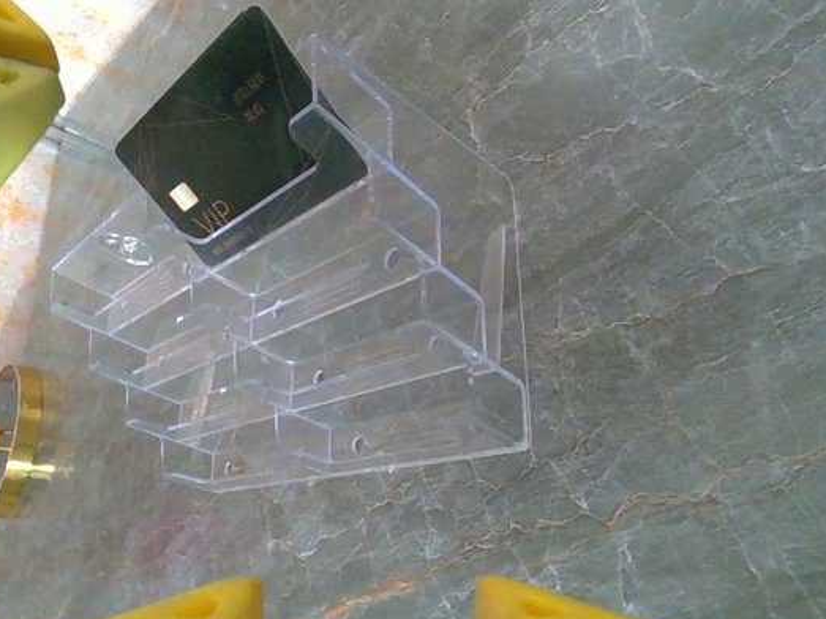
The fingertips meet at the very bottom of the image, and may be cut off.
How far must you still advance to be level with the black card, in millimeters? A rough figure will do.
about 140 millimetres
How far must you still advance to be level with the holder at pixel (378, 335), in millimeters? A rough figure will do.
about 166 millimetres
Where does the black card sit laterally compared with the fingertips, in millimeters? A rough figure will do.
left 45 millimetres
